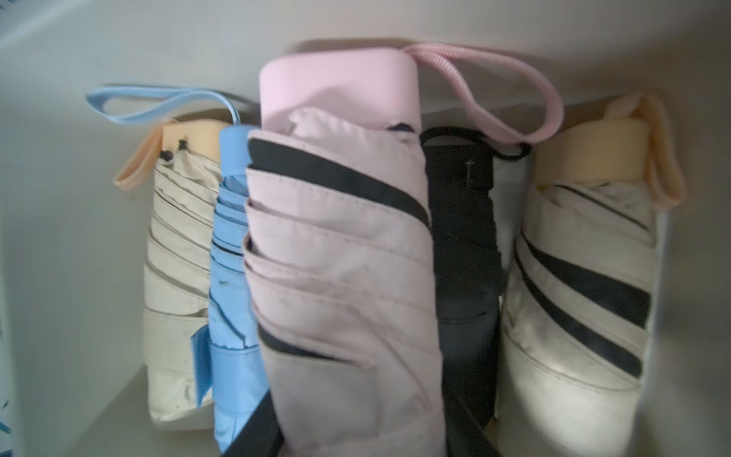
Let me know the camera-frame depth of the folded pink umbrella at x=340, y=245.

Somewhere near 61 mm.

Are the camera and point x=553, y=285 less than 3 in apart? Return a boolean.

False

